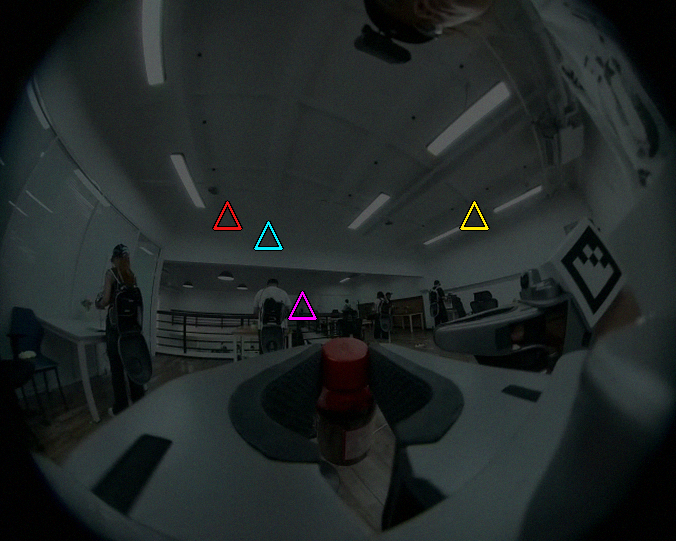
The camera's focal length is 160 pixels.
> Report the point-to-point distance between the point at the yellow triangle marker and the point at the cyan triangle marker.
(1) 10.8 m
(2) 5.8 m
(2) 5.8 m
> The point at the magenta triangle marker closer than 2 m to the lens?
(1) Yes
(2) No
(2) No
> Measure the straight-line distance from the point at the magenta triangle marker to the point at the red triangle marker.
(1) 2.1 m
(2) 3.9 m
(2) 3.9 m
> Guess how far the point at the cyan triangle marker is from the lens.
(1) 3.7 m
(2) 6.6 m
(1) 3.7 m
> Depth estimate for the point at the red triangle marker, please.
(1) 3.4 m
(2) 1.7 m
(1) 3.4 m
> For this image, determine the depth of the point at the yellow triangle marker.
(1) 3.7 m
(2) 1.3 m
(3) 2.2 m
(1) 3.7 m
